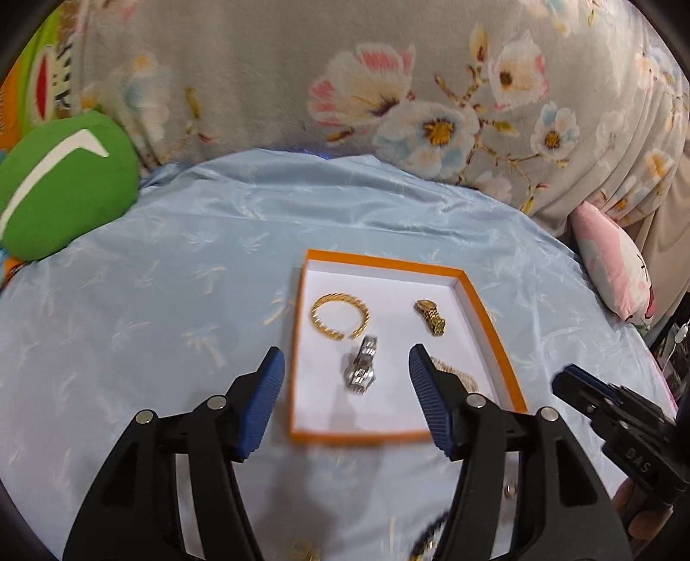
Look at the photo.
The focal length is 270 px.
Seen from the camera, which is farther off, point (181, 122) or point (374, 287)?
Point (181, 122)

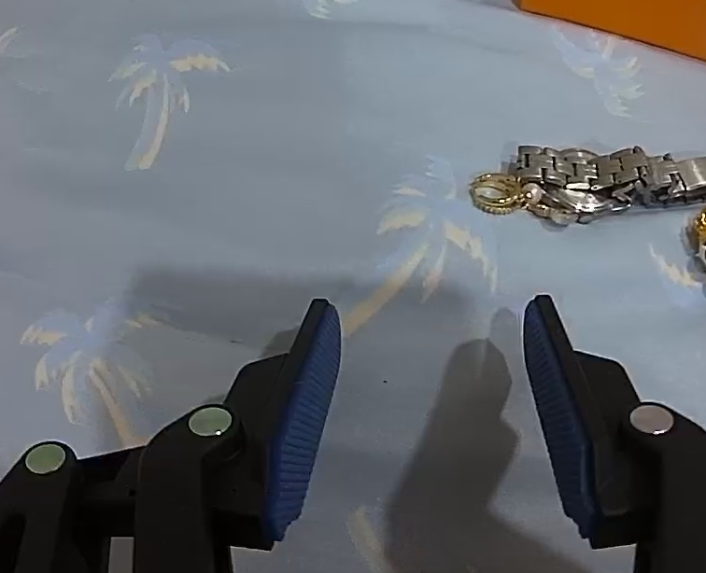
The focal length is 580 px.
Seen from the camera, which is farther off, point (35, 320) or point (360, 115)?
Point (360, 115)

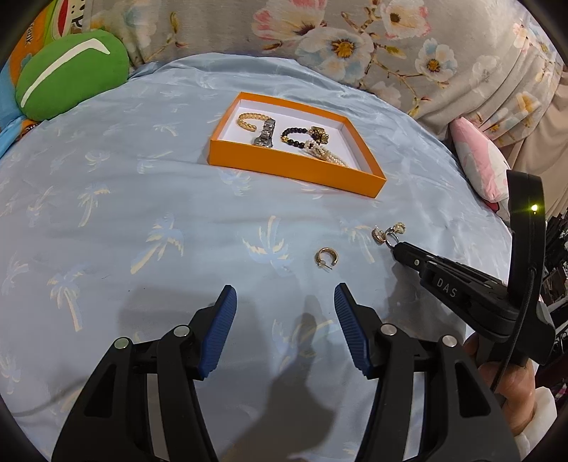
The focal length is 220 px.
Seen from the camera, which is farther off, point (428, 149) or point (215, 209)?
Point (428, 149)

